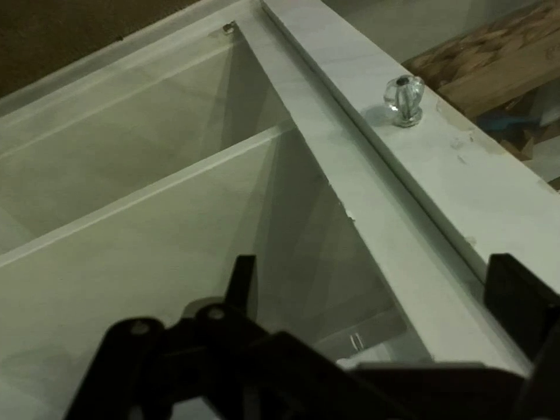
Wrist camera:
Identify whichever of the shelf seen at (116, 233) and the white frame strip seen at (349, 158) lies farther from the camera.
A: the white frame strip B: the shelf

B

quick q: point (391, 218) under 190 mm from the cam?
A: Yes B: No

B

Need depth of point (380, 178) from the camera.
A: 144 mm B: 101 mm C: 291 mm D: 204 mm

C

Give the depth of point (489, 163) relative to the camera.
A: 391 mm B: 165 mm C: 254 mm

C

